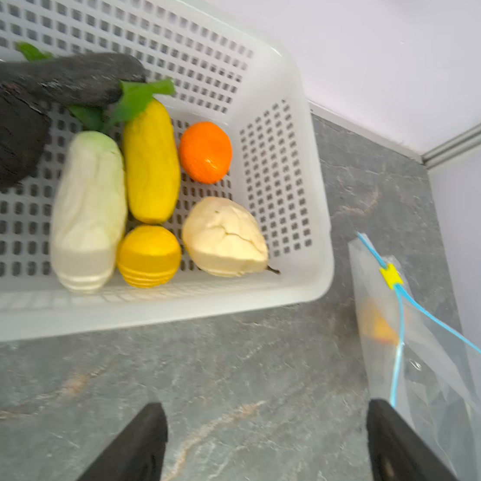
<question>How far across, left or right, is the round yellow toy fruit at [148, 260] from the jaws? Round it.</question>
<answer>Left: 0.09 metres.</answer>
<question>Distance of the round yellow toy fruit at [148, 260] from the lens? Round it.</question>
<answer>Approx. 0.24 metres.</answer>
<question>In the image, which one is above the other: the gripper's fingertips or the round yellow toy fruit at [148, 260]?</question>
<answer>The round yellow toy fruit at [148, 260].</answer>
